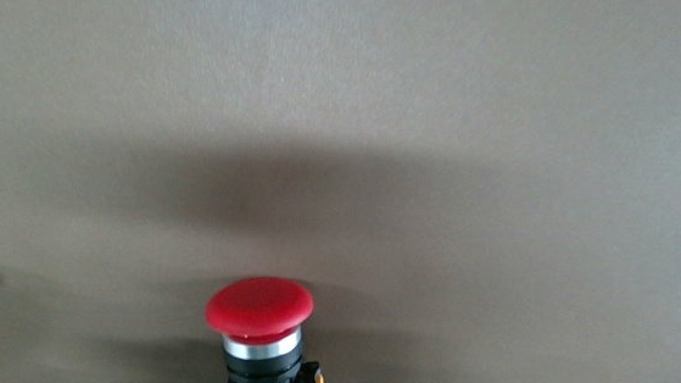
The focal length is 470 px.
the red button width across: 3.7 centimeters
